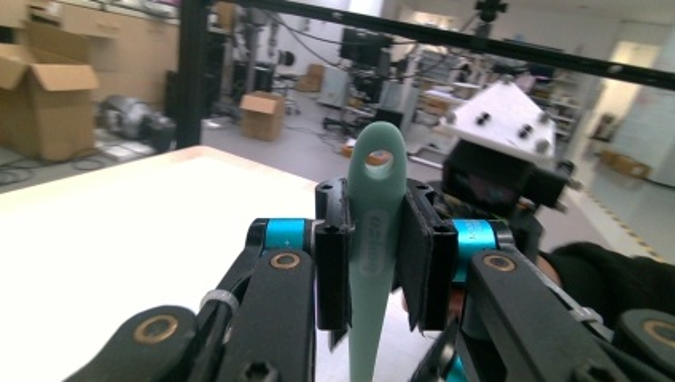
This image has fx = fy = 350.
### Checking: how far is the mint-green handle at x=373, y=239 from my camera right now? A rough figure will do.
4 inches

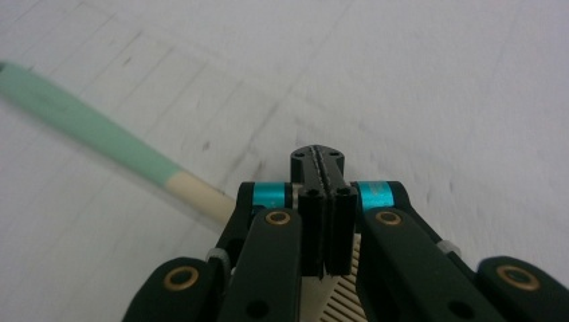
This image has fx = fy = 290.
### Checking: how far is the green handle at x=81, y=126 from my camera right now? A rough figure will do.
5 inches

